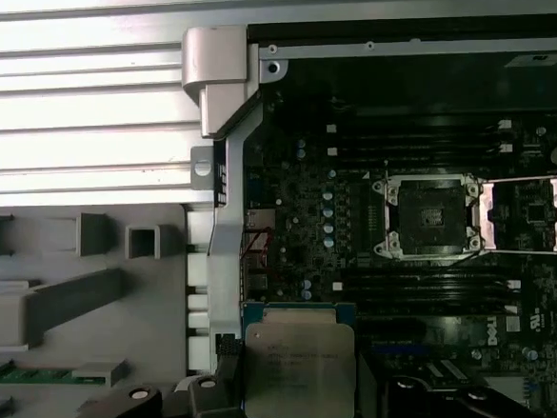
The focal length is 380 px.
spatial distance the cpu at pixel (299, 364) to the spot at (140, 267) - 10.0 inches
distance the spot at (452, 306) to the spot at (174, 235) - 10.3 inches
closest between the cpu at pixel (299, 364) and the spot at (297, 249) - the cpu at pixel (299, 364)
